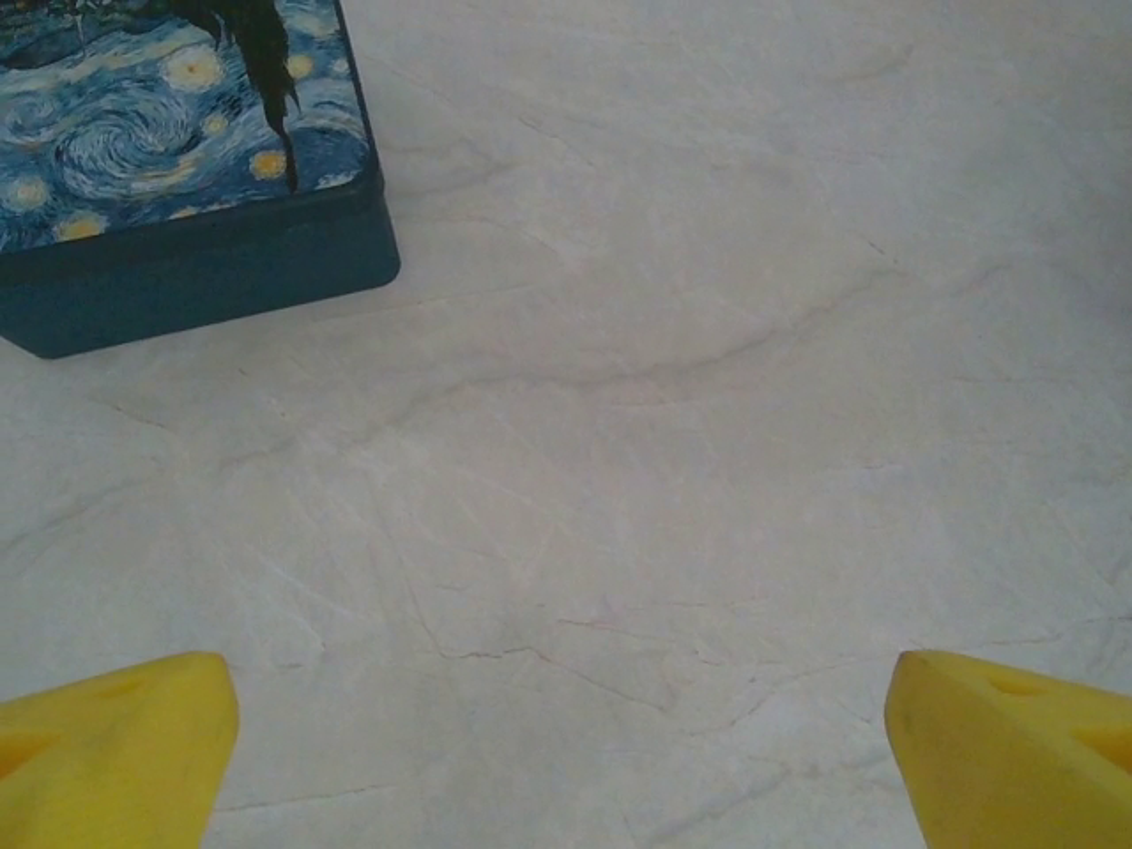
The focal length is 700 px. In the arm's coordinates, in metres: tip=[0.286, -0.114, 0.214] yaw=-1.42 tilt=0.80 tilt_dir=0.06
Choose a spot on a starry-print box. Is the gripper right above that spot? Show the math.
Starry-print box: pixel (190, 172)
Where the gripper would land: (514, 681)
Offset right in the image ≈ -0.124 m
Offset up in the image ≈ 0.177 m
Image right, in the arm's axes = (cos(yaw), sin(yaw)) = (cos(-1.42), sin(-1.42)) = (0.150, -0.989)
Image up, in the arm's axes = (-sin(yaw), cos(yaw)) = (0.989, 0.150)
Move = offset right × image right + offset up × image up = -0.124 × (0.150, -0.989) + 0.177 × (0.989, 0.150) = (0.156, 0.149) m
Goal = tip + move = (0.286, -0.114) + (0.156, 0.149) = (0.442, 0.035) m
Length of the move = √(0.156² + 0.149²) = 0.216 m
Lined up (within 0.02 m)? 0.216 ≥ 0.02, so no
